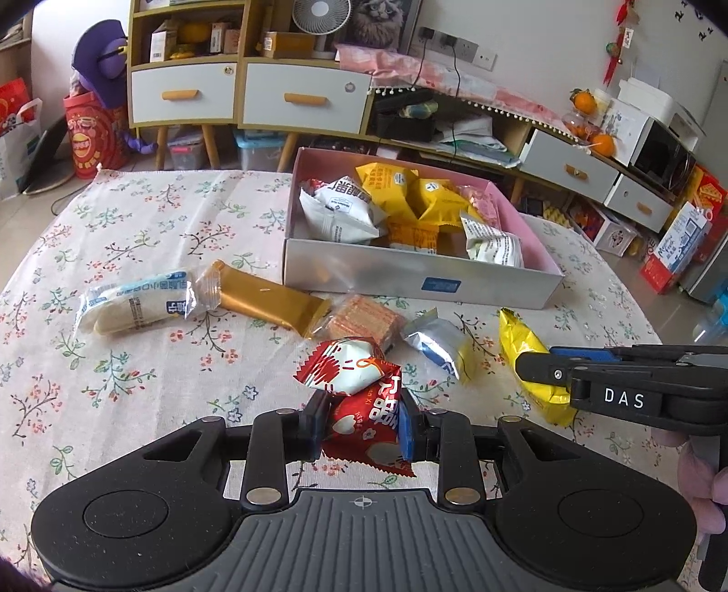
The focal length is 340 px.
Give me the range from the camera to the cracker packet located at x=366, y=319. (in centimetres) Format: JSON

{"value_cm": 22.7}

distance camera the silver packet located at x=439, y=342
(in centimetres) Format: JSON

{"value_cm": 22.5}

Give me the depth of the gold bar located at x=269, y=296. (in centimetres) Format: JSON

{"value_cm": 24.0}

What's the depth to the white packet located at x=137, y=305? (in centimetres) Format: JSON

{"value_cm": 20.0}

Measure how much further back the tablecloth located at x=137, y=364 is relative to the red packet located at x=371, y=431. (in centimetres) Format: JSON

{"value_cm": 6.4}

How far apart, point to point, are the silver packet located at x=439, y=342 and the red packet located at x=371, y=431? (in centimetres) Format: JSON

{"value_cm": 11.5}

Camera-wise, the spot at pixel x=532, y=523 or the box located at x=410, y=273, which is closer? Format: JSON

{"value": "spot at pixel x=532, y=523"}

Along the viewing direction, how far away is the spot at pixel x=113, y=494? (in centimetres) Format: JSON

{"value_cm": 4.9}

